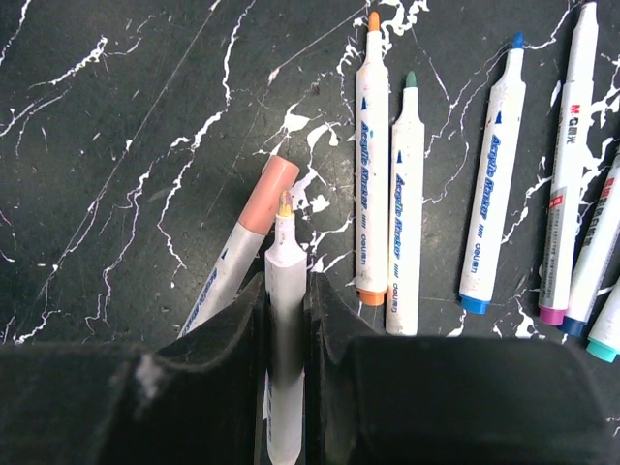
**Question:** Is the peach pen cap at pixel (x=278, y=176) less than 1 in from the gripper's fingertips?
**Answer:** No.

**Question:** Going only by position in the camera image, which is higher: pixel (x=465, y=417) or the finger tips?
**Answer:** The finger tips.

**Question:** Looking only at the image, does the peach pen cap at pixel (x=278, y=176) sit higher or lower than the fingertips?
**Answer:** Higher.

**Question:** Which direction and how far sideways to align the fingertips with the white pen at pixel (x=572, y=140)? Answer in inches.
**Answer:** 4.4 to the right

